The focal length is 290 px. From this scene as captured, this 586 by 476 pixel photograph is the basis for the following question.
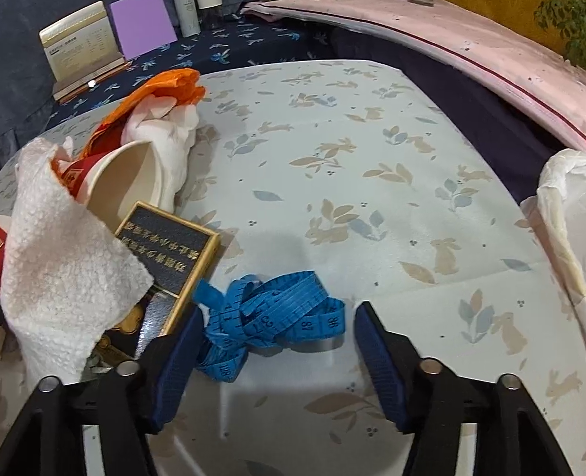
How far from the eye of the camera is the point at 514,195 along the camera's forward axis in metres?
0.469

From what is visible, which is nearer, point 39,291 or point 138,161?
point 39,291

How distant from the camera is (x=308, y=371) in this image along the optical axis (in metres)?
0.118

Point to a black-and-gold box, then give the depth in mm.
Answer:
(173, 255), 138 mm

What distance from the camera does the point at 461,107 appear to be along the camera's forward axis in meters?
0.463

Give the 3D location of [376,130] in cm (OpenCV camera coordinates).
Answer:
(6.9, -8.8, 22.4)

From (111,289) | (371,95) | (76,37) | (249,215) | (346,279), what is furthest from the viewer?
(76,37)

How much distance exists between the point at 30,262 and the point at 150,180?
89mm

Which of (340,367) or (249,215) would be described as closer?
(340,367)

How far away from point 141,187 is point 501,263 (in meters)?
0.212

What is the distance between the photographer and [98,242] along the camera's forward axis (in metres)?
0.106

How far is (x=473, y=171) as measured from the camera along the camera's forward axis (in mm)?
186

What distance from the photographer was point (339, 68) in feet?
1.060

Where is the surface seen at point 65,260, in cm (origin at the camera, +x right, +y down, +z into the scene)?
(-9.4, 1.0, 9.5)

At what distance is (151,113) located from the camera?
165 mm

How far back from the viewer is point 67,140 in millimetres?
132

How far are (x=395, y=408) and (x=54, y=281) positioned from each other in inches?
5.25

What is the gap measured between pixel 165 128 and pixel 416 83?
57.0 cm
